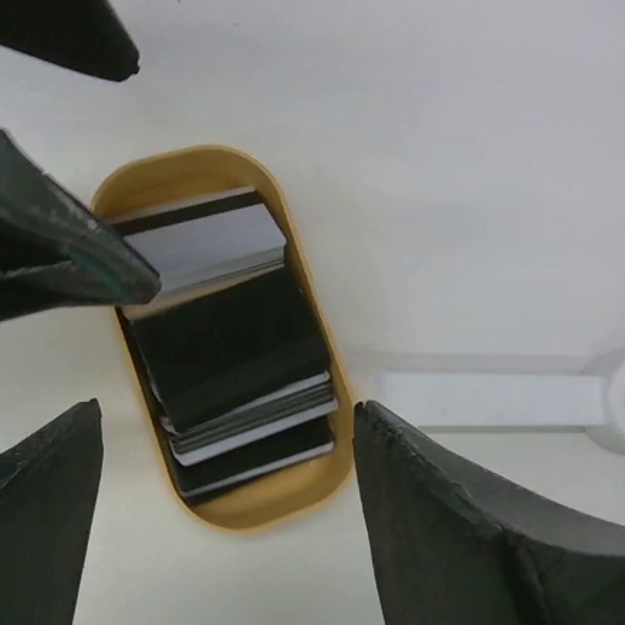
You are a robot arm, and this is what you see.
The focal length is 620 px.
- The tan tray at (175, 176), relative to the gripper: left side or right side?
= left
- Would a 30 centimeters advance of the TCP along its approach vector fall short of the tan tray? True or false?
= False.
